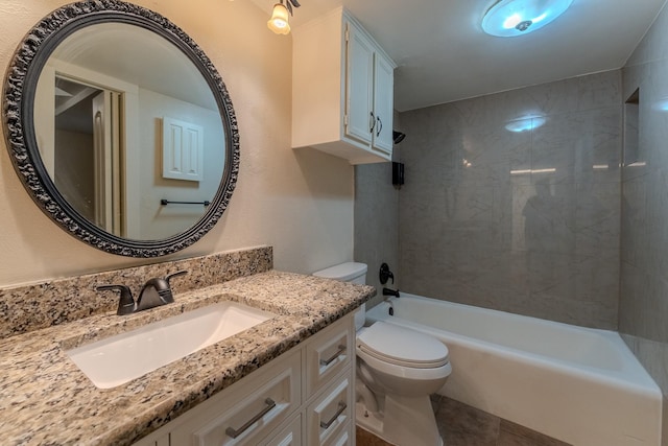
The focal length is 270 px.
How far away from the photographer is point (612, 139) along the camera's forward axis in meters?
1.86

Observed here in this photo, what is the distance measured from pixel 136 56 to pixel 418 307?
2.48 metres

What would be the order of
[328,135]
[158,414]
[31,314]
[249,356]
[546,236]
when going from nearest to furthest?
[158,414]
[249,356]
[31,314]
[328,135]
[546,236]

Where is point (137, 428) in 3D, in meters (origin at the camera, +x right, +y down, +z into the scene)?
(-0.27, 0.28, 0.38)

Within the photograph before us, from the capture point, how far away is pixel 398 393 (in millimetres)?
1386

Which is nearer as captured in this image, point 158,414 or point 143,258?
point 158,414

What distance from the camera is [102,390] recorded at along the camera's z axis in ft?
1.47

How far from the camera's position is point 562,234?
2016 millimetres

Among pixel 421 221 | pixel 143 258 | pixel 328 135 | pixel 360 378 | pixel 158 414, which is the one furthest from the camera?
pixel 421 221

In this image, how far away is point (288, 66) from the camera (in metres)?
1.42

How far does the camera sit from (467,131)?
7.72 feet

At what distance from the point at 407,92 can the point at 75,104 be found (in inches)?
83.3

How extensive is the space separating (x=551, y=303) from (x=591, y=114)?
4.54 feet

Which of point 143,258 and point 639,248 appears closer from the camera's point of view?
point 143,258

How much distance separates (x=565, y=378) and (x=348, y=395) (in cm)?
126

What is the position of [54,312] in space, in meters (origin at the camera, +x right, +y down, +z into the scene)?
(-0.71, 0.23, 0.70)

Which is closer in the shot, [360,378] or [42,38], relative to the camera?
[42,38]

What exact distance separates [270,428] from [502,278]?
221 centimetres

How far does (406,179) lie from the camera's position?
8.73 feet

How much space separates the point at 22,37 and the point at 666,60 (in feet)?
7.80

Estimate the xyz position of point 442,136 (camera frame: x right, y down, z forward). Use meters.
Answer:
(0.98, -0.79, 2.47)

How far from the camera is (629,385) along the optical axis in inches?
50.9

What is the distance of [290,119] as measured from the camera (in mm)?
1437
